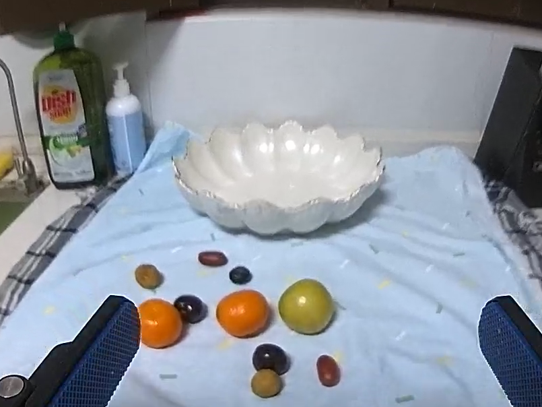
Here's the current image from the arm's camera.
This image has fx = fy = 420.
Could you check if the knife block located at (533,129) is to the left or right of the white scalloped bowl located at (279,176) in this image?
right
i need to know: does the white scalloped bowl located at (279,176) go farther from the camera or closer to the camera when it's moved to the green apple?
closer
In terms of width, is the green apple larger than 3 centimetres?
yes
In screen terms, is the white scalloped bowl located at (279,176) up or down from the green apple?
up
